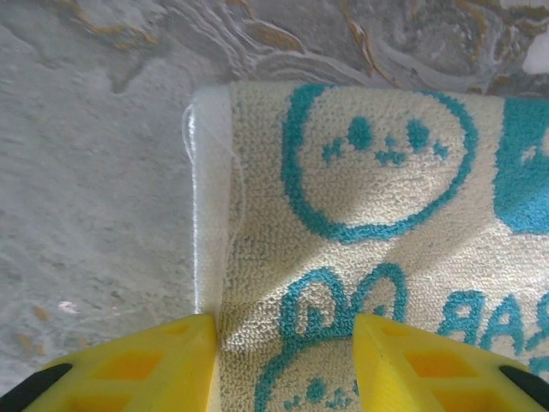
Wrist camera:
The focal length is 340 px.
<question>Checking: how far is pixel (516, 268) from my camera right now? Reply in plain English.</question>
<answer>The estimated depth of pixel (516, 268) from the camera is 10.8 centimeters.</answer>
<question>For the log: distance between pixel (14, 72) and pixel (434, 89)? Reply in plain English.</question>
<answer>The vector from pixel (14, 72) to pixel (434, 89) has a length of 11.3 centimeters.</answer>
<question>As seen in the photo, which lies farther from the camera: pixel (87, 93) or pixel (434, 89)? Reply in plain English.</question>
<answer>Of the pair pixel (87, 93) and pixel (434, 89), the one farther out is pixel (434, 89).</answer>
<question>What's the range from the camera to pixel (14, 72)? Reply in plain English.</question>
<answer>Pixel (14, 72) has a depth from the camera of 7.7 centimeters.</answer>
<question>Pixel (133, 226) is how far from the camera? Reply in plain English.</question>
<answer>The scene depth at pixel (133, 226) is 9.0 centimeters.</answer>
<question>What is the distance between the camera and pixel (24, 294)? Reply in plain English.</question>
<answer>The camera is separated from pixel (24, 294) by 8.7 centimeters.</answer>
